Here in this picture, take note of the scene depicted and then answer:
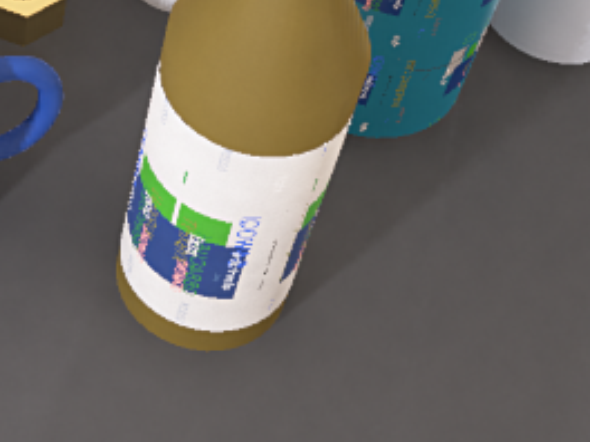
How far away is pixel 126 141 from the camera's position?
74.2cm

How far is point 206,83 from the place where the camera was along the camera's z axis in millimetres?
573

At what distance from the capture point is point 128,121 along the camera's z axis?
0.749 m

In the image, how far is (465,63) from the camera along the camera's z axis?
750 millimetres
